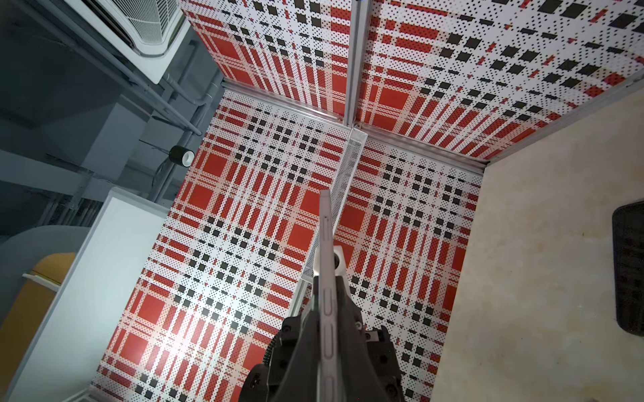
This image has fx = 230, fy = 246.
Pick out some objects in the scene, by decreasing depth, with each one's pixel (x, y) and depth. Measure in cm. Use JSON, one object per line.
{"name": "white air conditioner", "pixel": [149, 33], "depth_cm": 163.5}
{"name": "white board", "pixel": [62, 359], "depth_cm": 73.4}

